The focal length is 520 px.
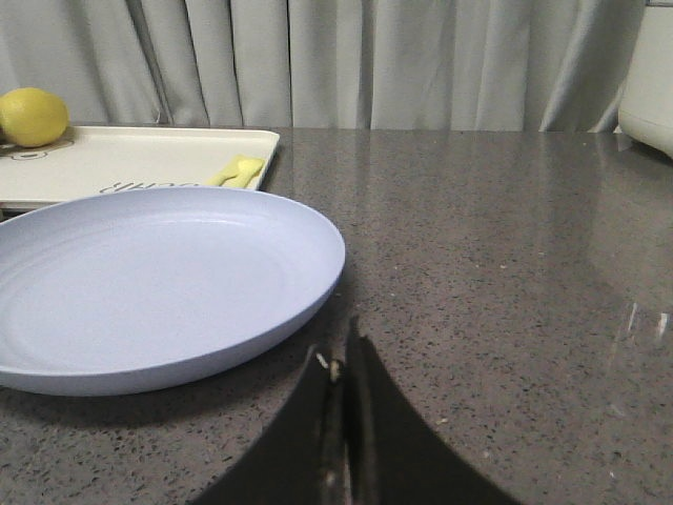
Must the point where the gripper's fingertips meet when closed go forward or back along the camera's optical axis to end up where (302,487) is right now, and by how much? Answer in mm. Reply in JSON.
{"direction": "back", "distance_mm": 53}

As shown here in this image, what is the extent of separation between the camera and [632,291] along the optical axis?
1.067ft

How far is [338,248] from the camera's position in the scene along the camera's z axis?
310mm

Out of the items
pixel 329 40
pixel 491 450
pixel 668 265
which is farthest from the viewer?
pixel 329 40

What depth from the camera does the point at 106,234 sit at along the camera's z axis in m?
0.374

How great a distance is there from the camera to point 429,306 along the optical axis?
0.305 metres

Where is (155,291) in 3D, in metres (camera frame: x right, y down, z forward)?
(-0.108, 0.031, 0.314)

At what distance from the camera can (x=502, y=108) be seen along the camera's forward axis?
0.708m

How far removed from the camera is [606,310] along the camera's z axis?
11.98 inches

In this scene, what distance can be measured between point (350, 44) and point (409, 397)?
1.888 ft

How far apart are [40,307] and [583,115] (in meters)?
0.708

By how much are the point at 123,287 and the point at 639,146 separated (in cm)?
62.0

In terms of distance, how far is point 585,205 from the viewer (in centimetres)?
46.2

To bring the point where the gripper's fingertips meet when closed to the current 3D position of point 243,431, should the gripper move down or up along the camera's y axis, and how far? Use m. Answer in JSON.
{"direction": "down", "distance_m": 0.047}

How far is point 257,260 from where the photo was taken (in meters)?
0.347

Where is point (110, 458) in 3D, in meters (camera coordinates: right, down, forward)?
(-0.086, 0.085, 0.203)

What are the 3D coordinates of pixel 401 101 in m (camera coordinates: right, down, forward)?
(0.094, -0.191, 0.714)

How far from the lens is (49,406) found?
228mm

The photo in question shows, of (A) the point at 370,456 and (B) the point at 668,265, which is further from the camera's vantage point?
(B) the point at 668,265

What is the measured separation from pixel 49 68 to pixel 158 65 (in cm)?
15.3

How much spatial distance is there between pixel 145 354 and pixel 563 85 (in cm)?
64.1

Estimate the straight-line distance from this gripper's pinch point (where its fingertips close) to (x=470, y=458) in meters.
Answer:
0.115

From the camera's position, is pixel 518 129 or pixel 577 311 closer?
pixel 577 311

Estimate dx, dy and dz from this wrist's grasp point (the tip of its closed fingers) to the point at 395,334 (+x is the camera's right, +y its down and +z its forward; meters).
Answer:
(0.031, 0.019, 0.164)

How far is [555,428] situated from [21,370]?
0.215m

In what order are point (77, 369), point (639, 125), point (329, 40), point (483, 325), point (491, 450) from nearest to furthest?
point (491, 450) < point (77, 369) < point (483, 325) < point (639, 125) < point (329, 40)

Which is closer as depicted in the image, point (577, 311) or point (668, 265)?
point (577, 311)
